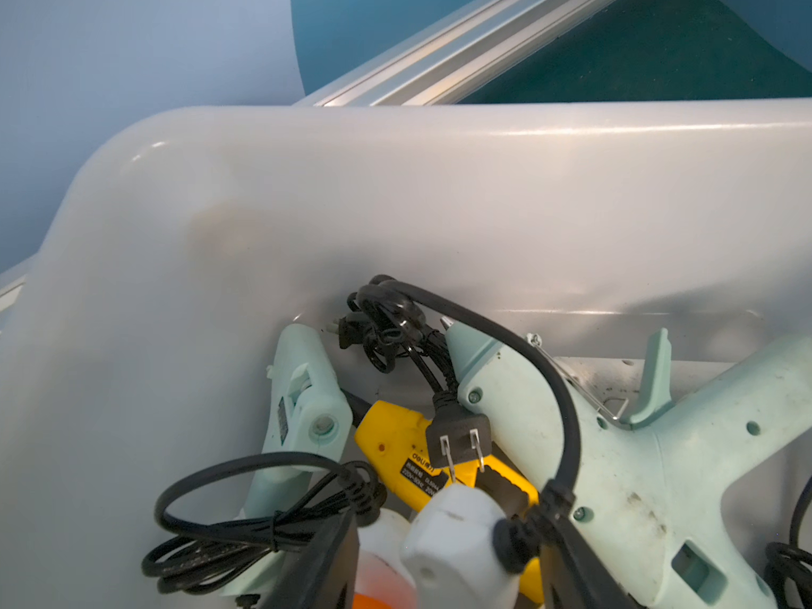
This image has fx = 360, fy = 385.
1. Sighting down the gripper, is the plug seen at <457, 432> within 4 cm of that line? Write 1 for yes and 0 for no.
1
2. How far should I advance the hand so its fingertips are level with the plug seen at <457, 432> (centimetres)? Round it. Digits only.
5
